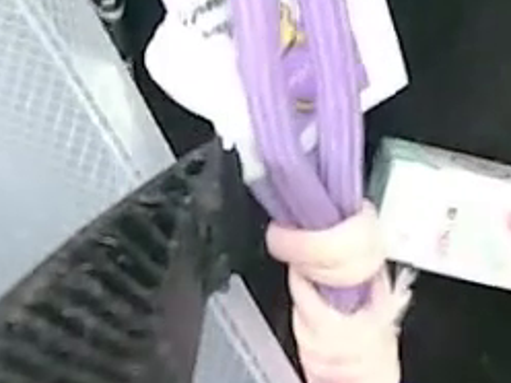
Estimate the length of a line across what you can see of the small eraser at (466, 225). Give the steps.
Physical size ≈ 2.0 cm
Opposite edges: (454, 279), (483, 158)
Size in pixels = √((483 - 454)² + (279 - 158)²) = 124 px
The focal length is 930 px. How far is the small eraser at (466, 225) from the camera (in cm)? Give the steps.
Depth = focal length × physical size / size in pixels = 930 × 2.0 / 124 = 15.0 cm
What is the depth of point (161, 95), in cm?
15.4
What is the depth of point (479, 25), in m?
0.157
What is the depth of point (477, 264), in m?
0.149
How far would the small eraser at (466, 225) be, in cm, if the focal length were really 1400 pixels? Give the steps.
Depth = focal length × physical size / size in pixels = 1400 × 2.0 / 124 = 22.6 cm
